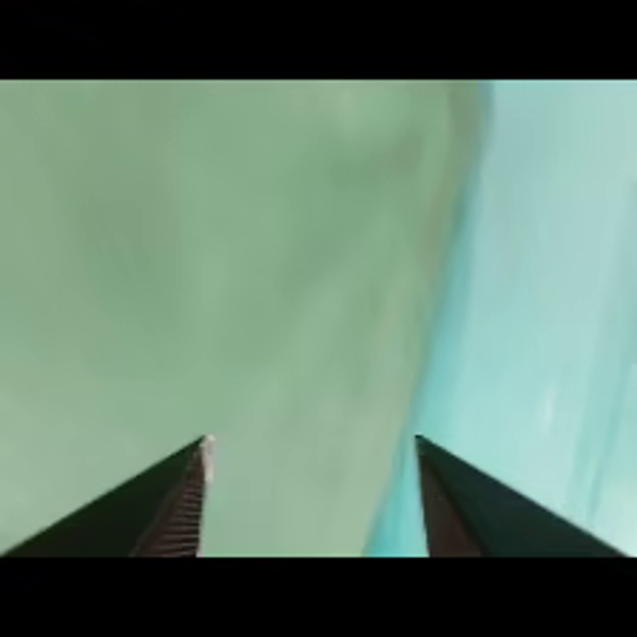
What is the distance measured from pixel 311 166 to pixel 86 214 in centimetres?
9.2

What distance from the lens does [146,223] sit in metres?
0.265

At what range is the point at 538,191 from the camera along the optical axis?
0.257 m

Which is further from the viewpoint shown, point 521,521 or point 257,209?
point 257,209

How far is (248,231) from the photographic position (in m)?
0.267

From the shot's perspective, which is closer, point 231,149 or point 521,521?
point 521,521

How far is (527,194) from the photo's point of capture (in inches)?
10.15

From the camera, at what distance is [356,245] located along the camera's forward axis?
269 millimetres

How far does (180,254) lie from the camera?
27.0 centimetres

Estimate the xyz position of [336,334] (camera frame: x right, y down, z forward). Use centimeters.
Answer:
(2.6, -0.9, 28.5)

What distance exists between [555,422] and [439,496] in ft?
0.587

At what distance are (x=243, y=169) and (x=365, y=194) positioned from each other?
0.163 feet

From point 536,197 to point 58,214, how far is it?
0.190 m

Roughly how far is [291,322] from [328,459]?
0.072m

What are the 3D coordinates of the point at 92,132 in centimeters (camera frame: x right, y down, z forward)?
(-7.1, -8.5, 25.1)

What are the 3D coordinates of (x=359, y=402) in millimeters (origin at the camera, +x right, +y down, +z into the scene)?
(38, 22, 298)

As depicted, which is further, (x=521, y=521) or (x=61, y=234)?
(x=61, y=234)

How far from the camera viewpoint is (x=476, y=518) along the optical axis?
0.398ft

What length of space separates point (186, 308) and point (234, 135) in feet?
0.246

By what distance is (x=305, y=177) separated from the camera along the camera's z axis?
0.845 feet

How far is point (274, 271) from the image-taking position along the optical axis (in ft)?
0.898
